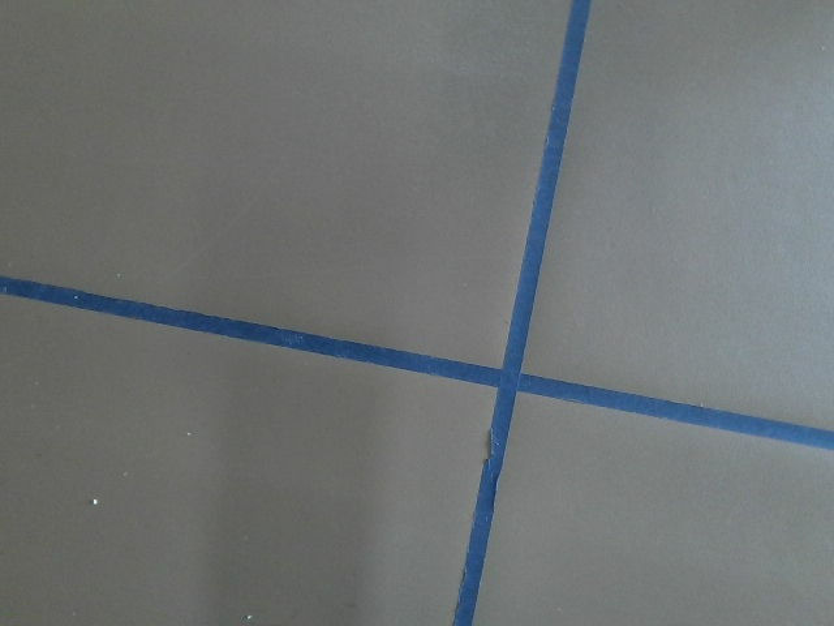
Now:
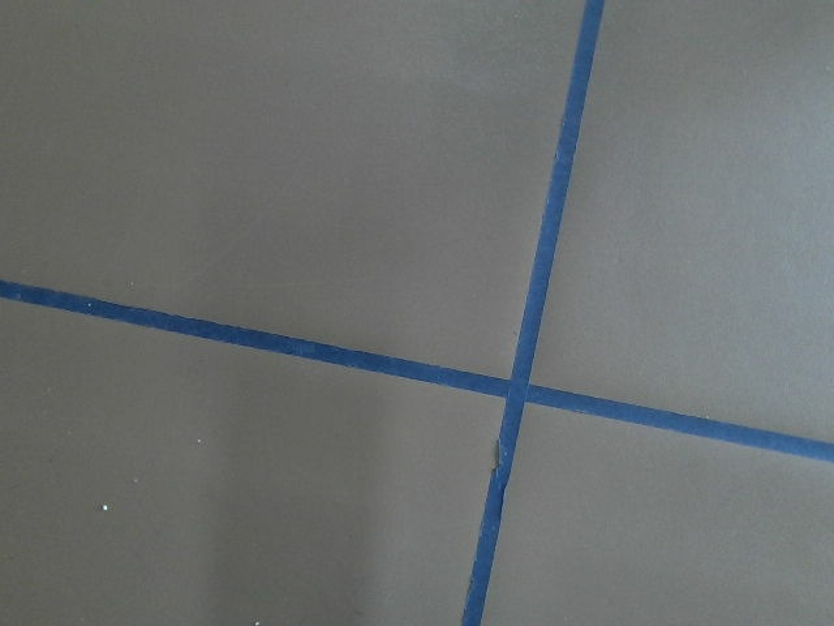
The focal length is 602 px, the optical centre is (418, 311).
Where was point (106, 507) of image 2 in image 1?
[96, 502]
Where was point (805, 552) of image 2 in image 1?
[802, 540]
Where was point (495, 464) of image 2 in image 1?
[488, 455]
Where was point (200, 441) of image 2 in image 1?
[189, 434]
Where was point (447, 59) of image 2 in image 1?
[435, 43]
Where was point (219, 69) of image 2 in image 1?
[203, 57]
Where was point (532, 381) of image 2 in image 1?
[524, 370]
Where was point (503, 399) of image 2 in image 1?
[495, 389]
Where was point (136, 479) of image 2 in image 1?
[125, 472]
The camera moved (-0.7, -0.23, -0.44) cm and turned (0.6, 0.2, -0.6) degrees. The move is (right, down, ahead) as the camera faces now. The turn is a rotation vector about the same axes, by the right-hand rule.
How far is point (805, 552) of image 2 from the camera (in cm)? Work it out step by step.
In image 1: (802, 540)
Lens distortion: small
With the camera's turn undone = (802, 540) rotated by (-0.6, -0.2, 0.6) degrees = (798, 551)
Parallax in x = 798 - 805 = -7 px, too small to triangulate
Depth ~ 33.0 cm
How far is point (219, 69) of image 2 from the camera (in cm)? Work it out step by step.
In image 1: (203, 57)
Lens distortion: small
With the camera's turn undone = (203, 57) rotated by (-0.6, -0.2, 0.6) degrees = (204, 62)
Parallax in x = 204 - 219 = -15 px
Pixels from centre = 204 - 418 = -214 px
Depth = (focal length * move right - pixels from centre * move ahead) / parallax = (602 * (-0.7) - (-214) * (-0.44)) / (-15) = (-421.4 - 94.16) / (-15) = -515.56 / (-15) = 34.4 cm
